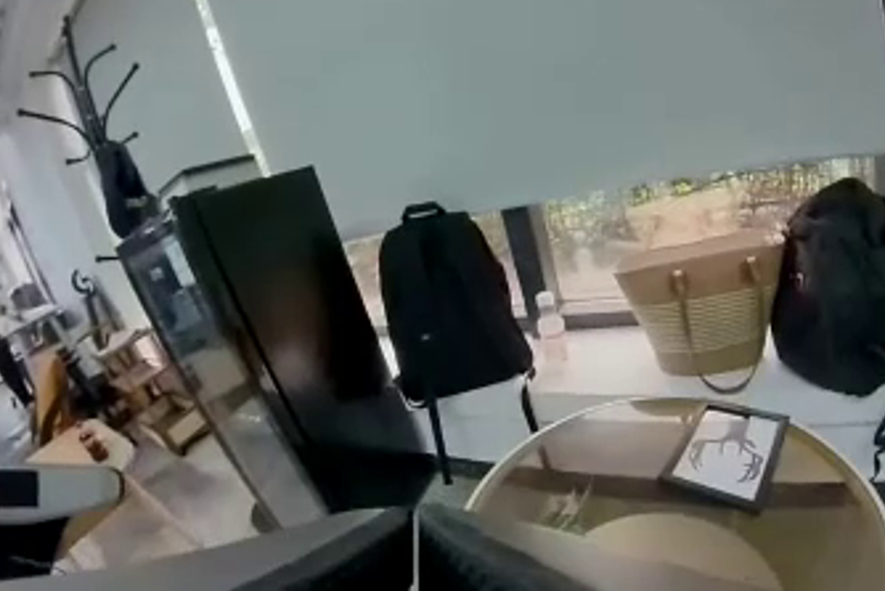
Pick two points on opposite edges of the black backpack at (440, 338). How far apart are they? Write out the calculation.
True span ≈ 33.5 cm
Edge pixels: (397, 354), (512, 314)
Apparent span = sqrt((512 - 397)^2 + (354 - 314)^2) = 122 px
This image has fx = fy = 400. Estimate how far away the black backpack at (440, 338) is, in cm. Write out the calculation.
Distance from the camera = focal length * true span / apparent span = 400 * 33.5 / 122 = 109.8 cm
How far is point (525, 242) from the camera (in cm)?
112.3
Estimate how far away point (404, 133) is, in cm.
113.0
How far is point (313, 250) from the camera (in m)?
1.04
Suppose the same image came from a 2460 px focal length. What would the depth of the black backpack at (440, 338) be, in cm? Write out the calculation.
Distance from the camera = focal length * true span / apparent span = 2460 * 33.5 / 122 = 675.5 cm
